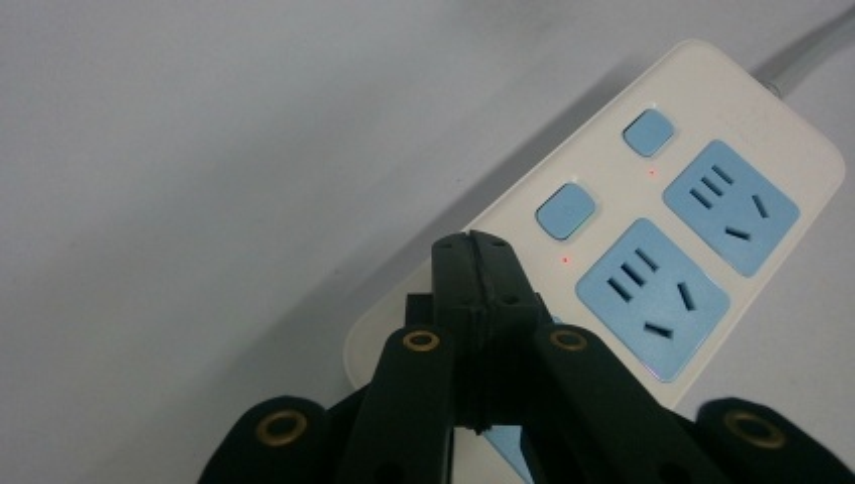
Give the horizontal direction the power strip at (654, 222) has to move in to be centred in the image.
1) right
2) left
2) left
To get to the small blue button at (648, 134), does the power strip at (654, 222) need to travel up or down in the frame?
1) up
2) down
1) up
